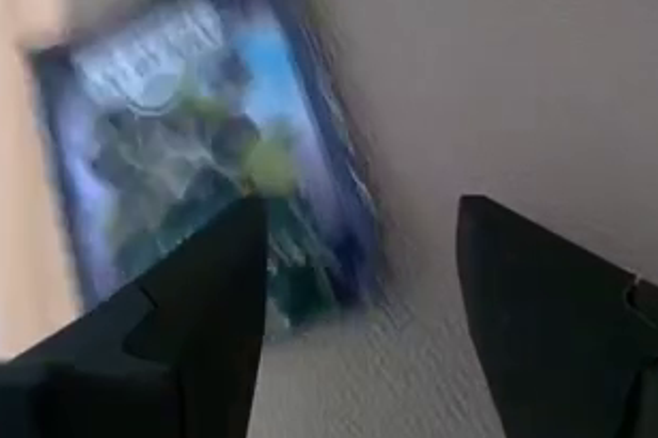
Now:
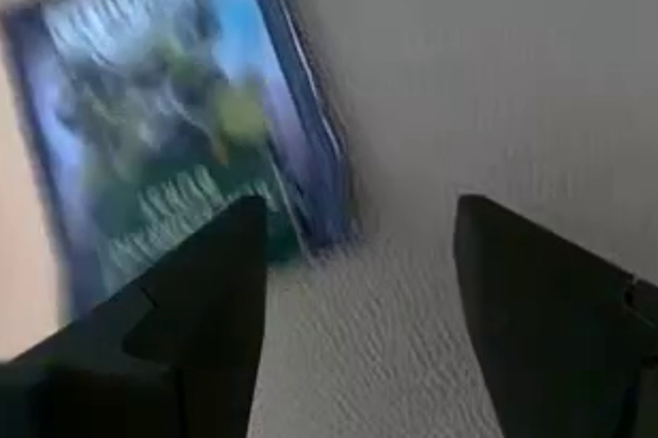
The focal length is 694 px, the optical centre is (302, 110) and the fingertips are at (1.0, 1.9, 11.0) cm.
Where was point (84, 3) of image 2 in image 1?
[114, 45]
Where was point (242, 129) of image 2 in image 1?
[270, 179]
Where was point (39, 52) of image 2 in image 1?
[67, 94]
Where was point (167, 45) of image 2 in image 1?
[195, 89]
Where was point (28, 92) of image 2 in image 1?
[56, 135]
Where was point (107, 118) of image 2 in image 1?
[133, 162]
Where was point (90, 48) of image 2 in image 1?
[118, 89]
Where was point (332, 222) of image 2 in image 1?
[364, 278]
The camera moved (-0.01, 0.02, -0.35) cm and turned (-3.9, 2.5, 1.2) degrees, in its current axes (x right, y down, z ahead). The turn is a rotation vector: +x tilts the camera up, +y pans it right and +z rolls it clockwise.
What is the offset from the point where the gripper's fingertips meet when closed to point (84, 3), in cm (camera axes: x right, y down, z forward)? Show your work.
Match in image 1: (114, 45)
Lens distortion: small
Corrected for the turn = (114, 45) rotated by (3.9, -2.5, -1.2) degrees = (77, 0)
Shift in x = 77 - 84 = -7 px, too small to triangulate
Depth by eye ≈ 14.8 cm
Right of the camera = (x - centre x) × depth / focal length = (84 - 302) × 14.8 / 694 = -4.6 cm
Down from the camera = (y - centre y) × depth / focal length = (3 - 110) × 14.8 / 694 = -2.3 cm
Offset = (right, down, depth) - fingertips = (-4.6, -2.3, 14.8) - (1.0, 1.9, 11.0) = (-5.6, -4.2, 3.8) cm
Between the fingers? no
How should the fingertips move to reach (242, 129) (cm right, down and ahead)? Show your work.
Match in image 1: (270, 179)
Lens distortion: small
Corrected for the turn = (270, 179) rotated by (3.9, -2.5, -1.2) degrees = (241, 133)
Shift in y = 133 - 129 = 4 px, too small to triangulate
Depth by eye ≈ 13.2 cm
Right of the camera = (x - centre x) × depth / focal length = (242 - 302) × 13.2 / 694 = -1.1 cm
Down from the camera = (y - centre y) × depth / focal length = (129 - 110) × 13.2 / 694 = 0.4 cm
Offset = (right, down, depth) - fingertips = (-1.1, 0.4, 13.2) - (1.0, 1.9, 11.0) = (-2.1, -1.5, 2.2) cm
Between the fingers? no
